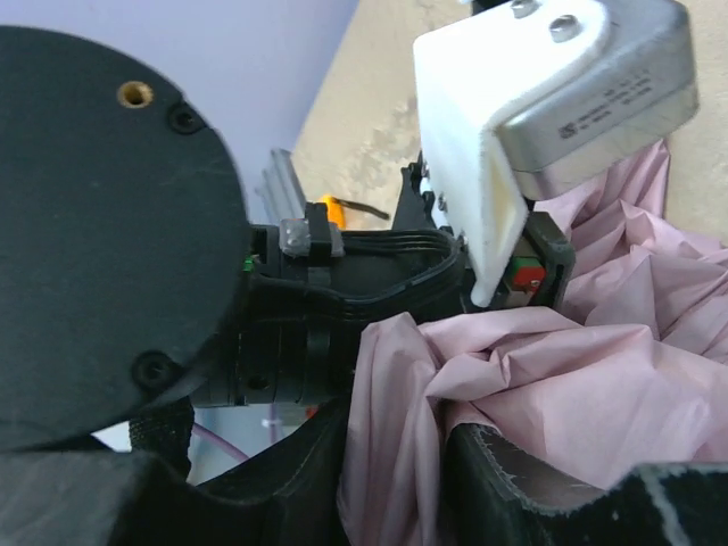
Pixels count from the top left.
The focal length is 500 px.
nearer the camera, the point at [709, 479] or the round black housing located at [50, 228] ... the point at [709, 479]
the point at [489, 425] distance from lens ... 11.0 centimetres
range delta the point at [471, 340] minus the point at [193, 355] ... 5.7 centimetres
the point at [471, 441] depth value ... 10.2 centimetres
line length the round black housing located at [50, 228] to the point at [237, 478] ... 4.6 centimetres
